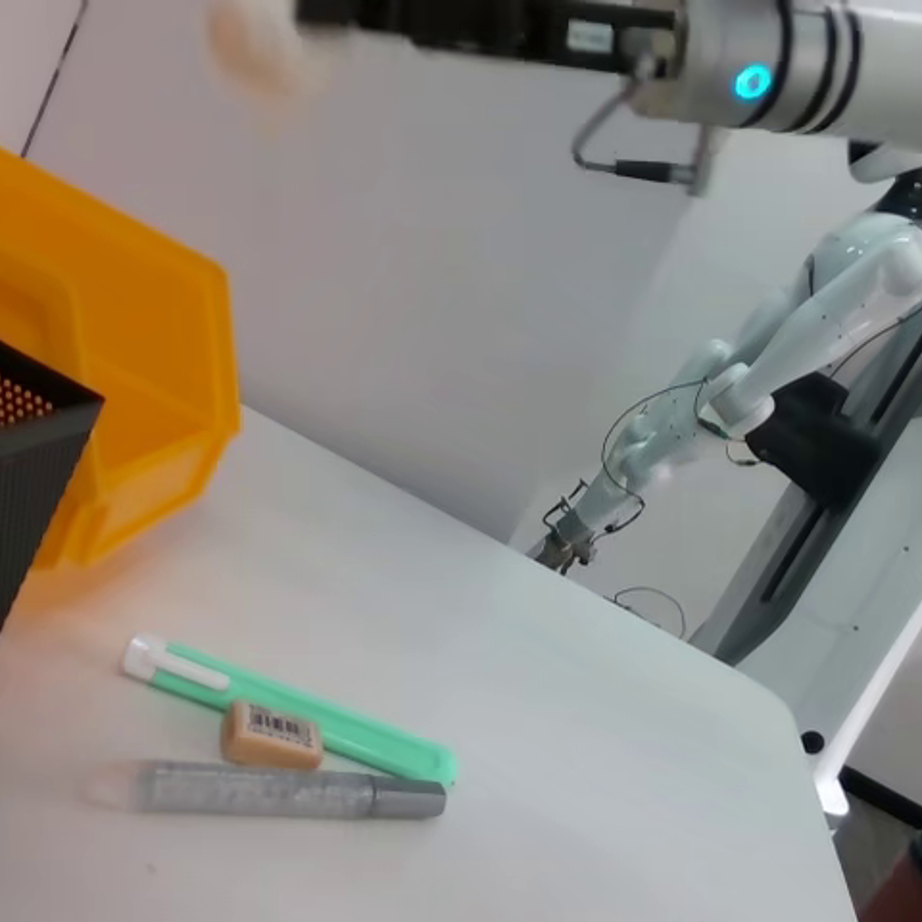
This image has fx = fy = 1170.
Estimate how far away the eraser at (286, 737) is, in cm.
40.6
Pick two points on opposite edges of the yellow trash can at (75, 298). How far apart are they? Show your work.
Physical span ~ 16.1 cm
Opposite edges: (10, 154), (171, 511)
Span in the image = sqrt((171 - 10)**2 + (511 - 154)**2) = 392 px
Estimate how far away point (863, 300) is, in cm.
182.0
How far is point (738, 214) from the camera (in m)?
2.411
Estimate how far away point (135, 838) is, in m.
0.339
